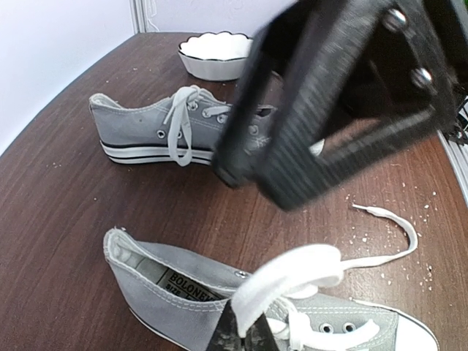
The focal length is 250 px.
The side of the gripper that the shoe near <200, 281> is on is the left.
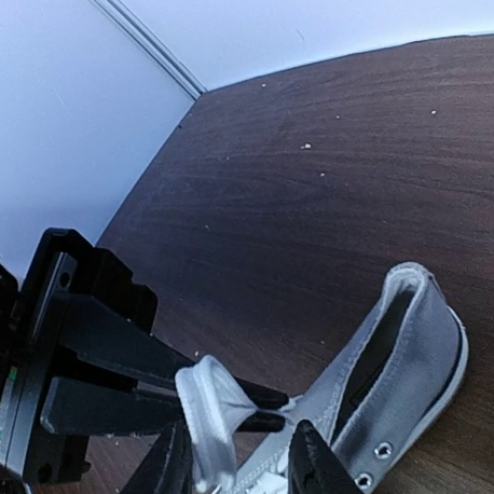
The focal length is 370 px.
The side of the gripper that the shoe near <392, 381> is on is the right.
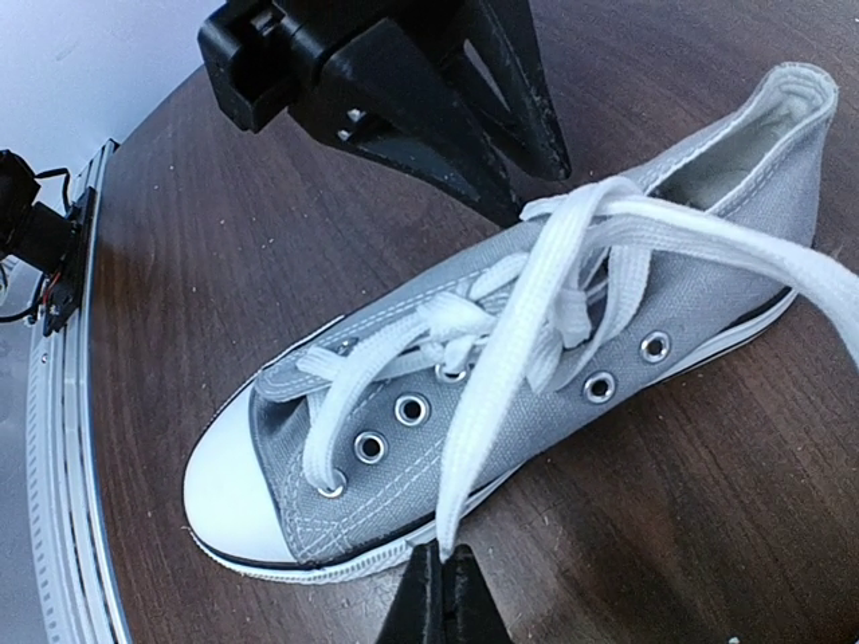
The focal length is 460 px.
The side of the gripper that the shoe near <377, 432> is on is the left.
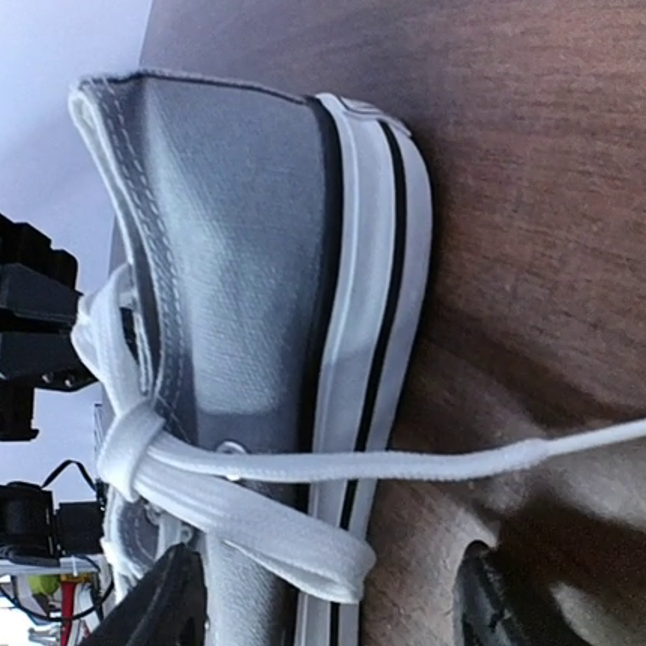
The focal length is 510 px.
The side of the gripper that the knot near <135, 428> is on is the left.
